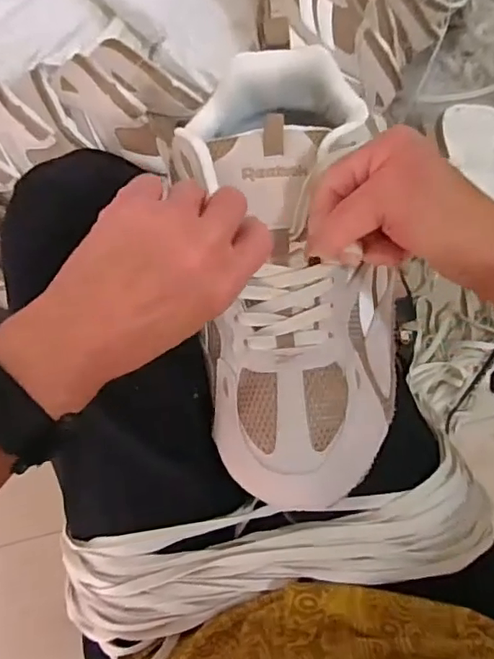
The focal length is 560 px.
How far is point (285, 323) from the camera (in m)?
0.307
